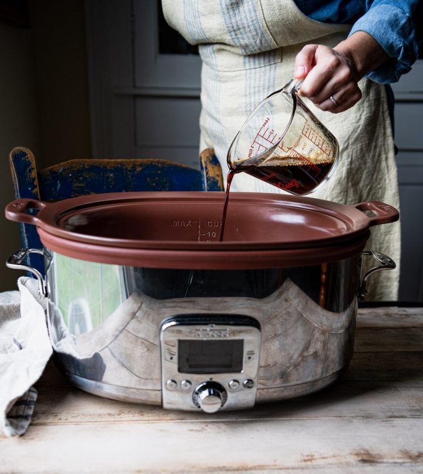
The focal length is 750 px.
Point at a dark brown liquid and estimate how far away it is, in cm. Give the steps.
Position in the image: (280, 178)
Endpoints: (226, 190), (332, 165)
Size in the image = sqrt((332 - 226)^2 + (190 - 165)^2) = 109 px
Physical size ≈ 13.3 cm
Distance from the camera = focal length * physical size / size in the image = 750 * 13.3 / 109 = 91.5 cm
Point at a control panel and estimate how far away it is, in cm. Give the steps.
Position in the image: (210, 362)
Endpoints: (161, 383), (260, 338)
Size in the image = sqrt((260 - 161)^2 + (383 - 338)^2) = 109 px
Physical size ≈ 11.0 cm
Distance from the camera = focal length * physical size / size in the image = 750 * 11.0 / 109 = 75.7 cm
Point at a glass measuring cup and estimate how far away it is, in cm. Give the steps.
Position in the image: (284, 144)
Endpoints: (249, 117), (329, 176)
Size in the image = sqrt((329 - 249)^2 + (176 - 117)^2) = 99 px
Physical size ≈ 12.2 cm
Distance from the camera = focal length * physical size / size in the image = 750 * 12.2 / 99 = 92.4 cm
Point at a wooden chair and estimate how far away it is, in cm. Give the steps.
Position in the image: (104, 180)
Endpoints: (14, 188), (221, 170)
Size in the image = sqrt((221 - 14)^2 + (188 - 170)^2) = 208 px
Physical size ≈ 35.5 cm
Distance from the camera = focal length * physical size / size in the image = 750 * 35.5 / 208 = 128.0 cm
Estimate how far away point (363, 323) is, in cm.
102.9
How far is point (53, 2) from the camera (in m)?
1.719
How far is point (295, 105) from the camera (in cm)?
87.3
